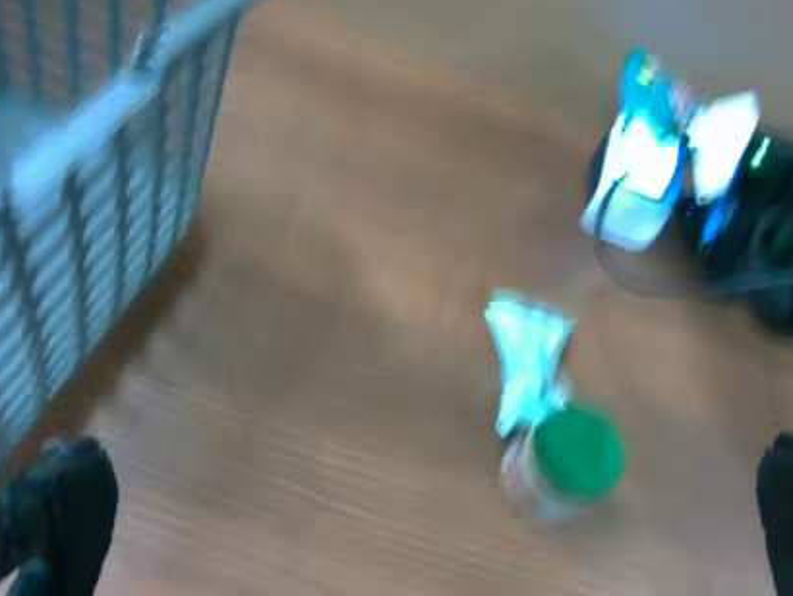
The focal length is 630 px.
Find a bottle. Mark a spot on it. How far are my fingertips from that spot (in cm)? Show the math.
Where the fingertips would meet: at (435, 470), depth ~ 9.5 cm
Bottle: at (561, 467), depth ~ 43.5 cm
Ahead = object depth - fingertip depth = 43.5 - 9.5 = 34.0 cm
Right of the fingertips ~ 8.4 cm
Down from the fingertips ~ 11.8 cm
Straight-line distance = sqrt(ahead**2 + right**2 + down**2) = sqrt(34.0**2 + 8.4**2 + 11.8**2) = 37.0 cm
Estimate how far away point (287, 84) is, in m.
0.70
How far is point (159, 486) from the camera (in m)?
0.42
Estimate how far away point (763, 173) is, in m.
0.48
